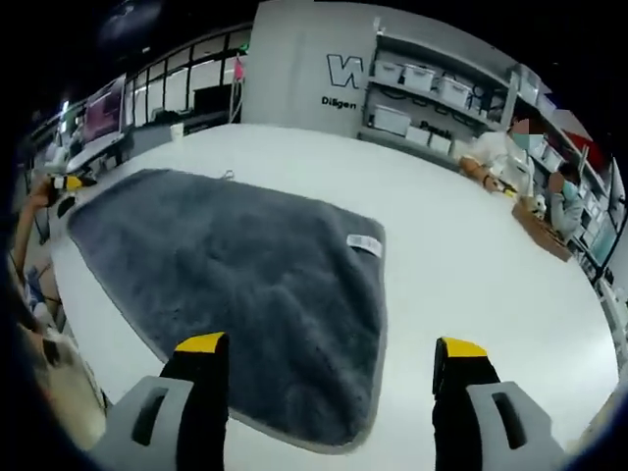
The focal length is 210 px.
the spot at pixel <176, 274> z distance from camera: 0.20 m
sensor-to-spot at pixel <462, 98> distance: 1.29 m
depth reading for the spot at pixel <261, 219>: 0.30 m
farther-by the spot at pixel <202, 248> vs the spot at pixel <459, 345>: 0.16 m
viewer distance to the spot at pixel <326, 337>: 0.18 m
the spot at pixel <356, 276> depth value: 0.24 m
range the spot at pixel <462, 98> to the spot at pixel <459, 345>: 2.28 m
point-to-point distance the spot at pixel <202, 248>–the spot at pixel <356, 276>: 0.20 m
